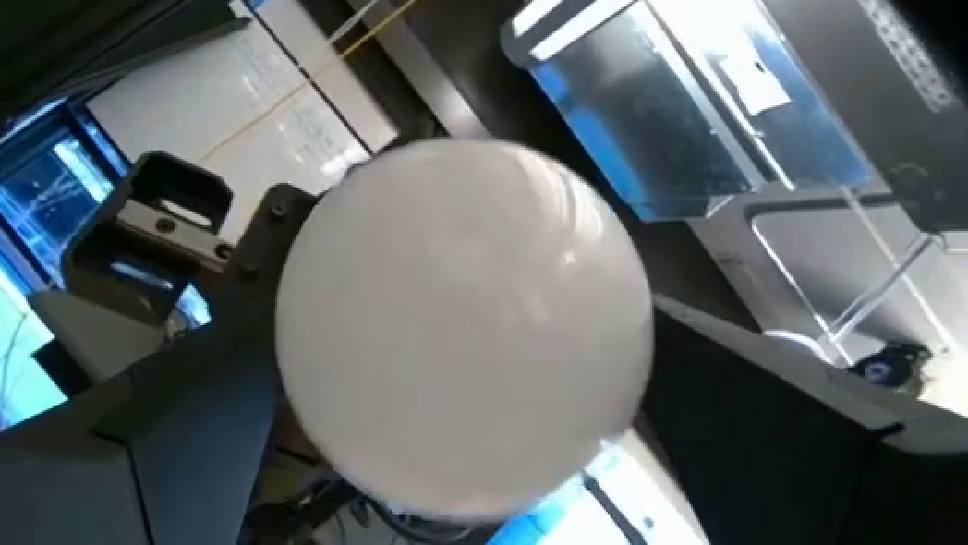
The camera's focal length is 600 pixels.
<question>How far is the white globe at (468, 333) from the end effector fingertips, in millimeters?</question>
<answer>I estimate 26 millimeters.</answer>
